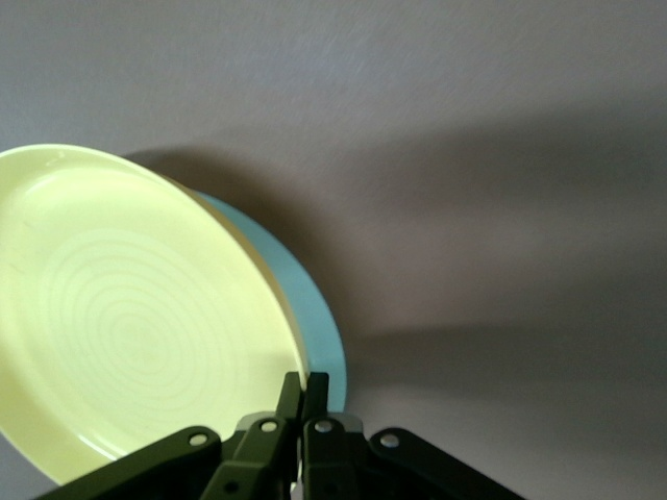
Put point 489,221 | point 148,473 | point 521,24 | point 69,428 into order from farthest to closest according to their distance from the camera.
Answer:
point 69,428 → point 489,221 → point 521,24 → point 148,473

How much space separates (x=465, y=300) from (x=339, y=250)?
57mm

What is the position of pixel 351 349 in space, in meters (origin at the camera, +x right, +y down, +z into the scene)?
(0.007, 0.046, 0.189)

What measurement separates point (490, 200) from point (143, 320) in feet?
0.512

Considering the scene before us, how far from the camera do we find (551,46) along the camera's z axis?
132 mm

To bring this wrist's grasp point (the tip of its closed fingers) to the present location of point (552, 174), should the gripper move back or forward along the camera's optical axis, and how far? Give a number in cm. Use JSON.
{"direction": "back", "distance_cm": 1.9}

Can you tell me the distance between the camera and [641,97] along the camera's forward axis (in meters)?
0.131

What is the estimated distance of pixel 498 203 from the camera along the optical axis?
0.152m

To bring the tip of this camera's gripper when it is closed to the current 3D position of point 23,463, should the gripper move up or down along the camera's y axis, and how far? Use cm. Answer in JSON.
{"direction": "down", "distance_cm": 8.9}

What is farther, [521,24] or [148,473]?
[521,24]

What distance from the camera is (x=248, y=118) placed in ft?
0.548

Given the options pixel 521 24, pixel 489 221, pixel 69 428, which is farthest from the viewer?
pixel 69 428

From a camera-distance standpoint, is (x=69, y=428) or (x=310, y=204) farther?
(x=69, y=428)

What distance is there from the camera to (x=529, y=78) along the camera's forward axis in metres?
0.137

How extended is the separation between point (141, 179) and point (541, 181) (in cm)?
14.8

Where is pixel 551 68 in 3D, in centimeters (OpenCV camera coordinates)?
(7.3, -6.2, 13.4)

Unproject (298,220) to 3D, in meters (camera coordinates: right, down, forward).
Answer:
(-0.016, -0.014, 0.176)

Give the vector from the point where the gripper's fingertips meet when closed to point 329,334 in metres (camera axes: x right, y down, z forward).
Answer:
(0.008, -0.021, 0.022)

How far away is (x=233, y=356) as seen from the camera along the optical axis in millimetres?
172

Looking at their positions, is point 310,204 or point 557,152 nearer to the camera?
point 557,152

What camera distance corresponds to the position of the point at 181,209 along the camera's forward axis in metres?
0.150

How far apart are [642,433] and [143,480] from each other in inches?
7.38

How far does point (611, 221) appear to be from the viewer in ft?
0.473

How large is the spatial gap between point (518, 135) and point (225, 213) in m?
0.122

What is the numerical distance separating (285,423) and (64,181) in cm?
13.1

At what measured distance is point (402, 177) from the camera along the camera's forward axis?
0.158 m

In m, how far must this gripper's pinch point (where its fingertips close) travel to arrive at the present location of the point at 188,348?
0.059
